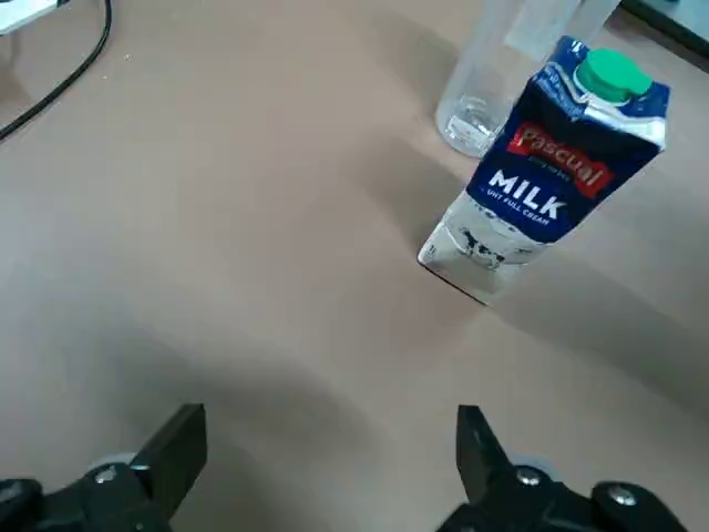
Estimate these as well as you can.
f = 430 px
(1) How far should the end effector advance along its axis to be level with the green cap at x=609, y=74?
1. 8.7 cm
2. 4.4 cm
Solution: 1. 8.7 cm
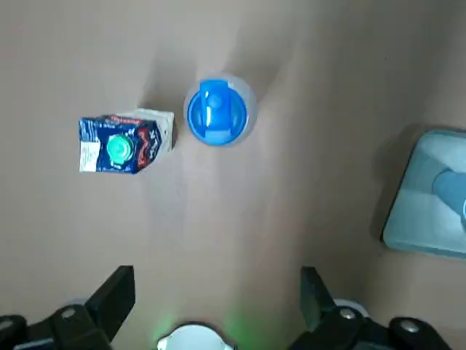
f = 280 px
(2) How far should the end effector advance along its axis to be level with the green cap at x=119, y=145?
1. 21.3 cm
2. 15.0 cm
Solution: 1. 21.3 cm
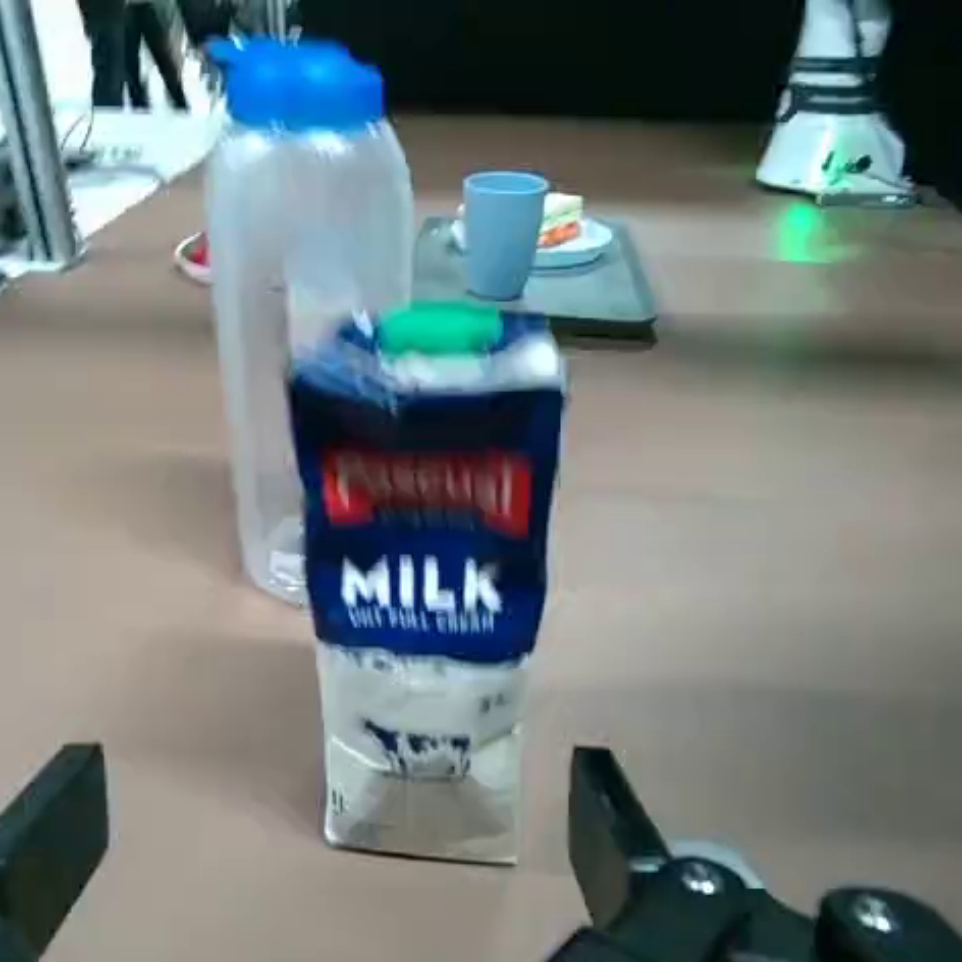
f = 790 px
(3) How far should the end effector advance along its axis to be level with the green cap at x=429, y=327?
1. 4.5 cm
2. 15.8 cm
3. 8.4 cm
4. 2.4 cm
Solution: 3. 8.4 cm
